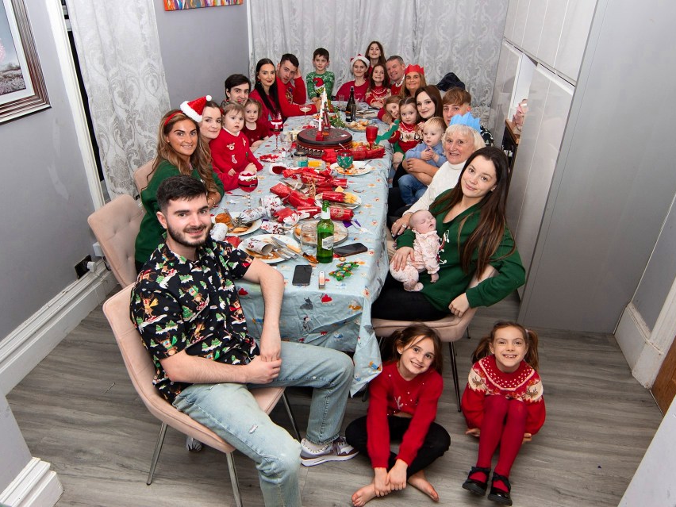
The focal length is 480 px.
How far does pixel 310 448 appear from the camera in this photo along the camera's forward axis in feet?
6.35

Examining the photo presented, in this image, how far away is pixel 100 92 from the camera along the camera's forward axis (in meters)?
2.59

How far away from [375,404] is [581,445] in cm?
94

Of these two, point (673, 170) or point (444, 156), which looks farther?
point (444, 156)

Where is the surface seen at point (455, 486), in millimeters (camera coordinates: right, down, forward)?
(455, 902, 1878)

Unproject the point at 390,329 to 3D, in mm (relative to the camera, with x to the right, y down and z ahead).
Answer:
(222, 321, 2042)

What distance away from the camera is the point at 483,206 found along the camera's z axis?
6.66 ft

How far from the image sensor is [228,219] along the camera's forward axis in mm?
2148

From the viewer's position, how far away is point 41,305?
2482 mm

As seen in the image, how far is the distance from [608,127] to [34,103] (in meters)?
2.71

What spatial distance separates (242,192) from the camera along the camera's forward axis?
8.26 ft

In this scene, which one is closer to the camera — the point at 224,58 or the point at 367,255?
the point at 367,255

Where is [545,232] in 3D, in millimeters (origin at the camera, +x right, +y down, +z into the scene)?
(1084, -108, 2551)

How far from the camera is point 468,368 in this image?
247 centimetres

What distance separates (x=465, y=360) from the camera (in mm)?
2522

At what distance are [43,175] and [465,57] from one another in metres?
3.91

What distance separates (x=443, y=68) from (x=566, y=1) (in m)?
2.32

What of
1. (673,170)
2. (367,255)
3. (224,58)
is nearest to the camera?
(367,255)

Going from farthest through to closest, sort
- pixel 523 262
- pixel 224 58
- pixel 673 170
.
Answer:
pixel 224 58 → pixel 523 262 → pixel 673 170

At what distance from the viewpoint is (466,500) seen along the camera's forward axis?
1830 millimetres

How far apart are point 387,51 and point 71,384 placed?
4.10 meters

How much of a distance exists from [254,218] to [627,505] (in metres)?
1.70

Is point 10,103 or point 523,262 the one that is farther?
point 523,262
